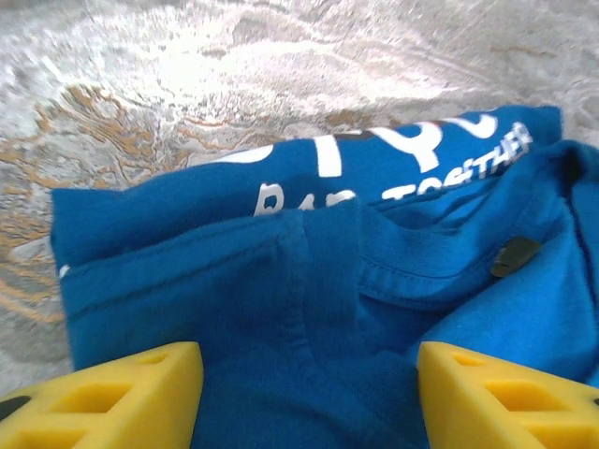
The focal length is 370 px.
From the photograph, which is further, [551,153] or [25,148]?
[551,153]

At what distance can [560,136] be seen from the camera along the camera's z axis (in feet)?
0.61

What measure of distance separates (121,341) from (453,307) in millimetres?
101

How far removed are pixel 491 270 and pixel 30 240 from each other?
0.15 meters

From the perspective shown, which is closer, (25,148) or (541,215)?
(25,148)

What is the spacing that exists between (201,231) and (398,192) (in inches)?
2.83

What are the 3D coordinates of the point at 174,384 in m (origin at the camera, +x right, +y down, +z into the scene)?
(-0.027, 0.034, 0.077)

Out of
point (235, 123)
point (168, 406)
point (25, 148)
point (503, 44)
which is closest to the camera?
point (168, 406)

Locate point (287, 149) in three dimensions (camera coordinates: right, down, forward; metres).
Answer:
(-0.005, -0.024, 0.118)

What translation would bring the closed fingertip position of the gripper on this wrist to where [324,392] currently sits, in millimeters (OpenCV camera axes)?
(4, 9, 3)

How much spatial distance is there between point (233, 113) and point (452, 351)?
10.5 centimetres

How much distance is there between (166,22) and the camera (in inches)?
5.12

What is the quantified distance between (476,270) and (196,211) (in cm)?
9.7

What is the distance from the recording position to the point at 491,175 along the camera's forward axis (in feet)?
0.51

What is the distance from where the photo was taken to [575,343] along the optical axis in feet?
0.42

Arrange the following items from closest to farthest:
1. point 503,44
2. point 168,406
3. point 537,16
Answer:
point 168,406
point 503,44
point 537,16

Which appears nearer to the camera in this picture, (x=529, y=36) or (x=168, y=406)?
(x=168, y=406)

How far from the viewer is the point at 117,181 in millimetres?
113

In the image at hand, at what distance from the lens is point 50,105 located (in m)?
0.11

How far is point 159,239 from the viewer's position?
95 millimetres

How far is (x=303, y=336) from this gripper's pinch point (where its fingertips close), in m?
0.008

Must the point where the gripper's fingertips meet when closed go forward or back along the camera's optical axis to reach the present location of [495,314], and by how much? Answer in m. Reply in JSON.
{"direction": "forward", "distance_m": 0.023}

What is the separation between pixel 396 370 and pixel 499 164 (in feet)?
0.35

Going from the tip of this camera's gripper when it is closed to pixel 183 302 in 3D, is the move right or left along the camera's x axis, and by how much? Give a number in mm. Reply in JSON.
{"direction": "left", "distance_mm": 30}

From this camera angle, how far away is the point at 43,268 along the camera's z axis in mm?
101

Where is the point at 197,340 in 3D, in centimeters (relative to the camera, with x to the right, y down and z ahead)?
(-2.7, 2.9, 9.1)

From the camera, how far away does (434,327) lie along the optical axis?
0.366ft
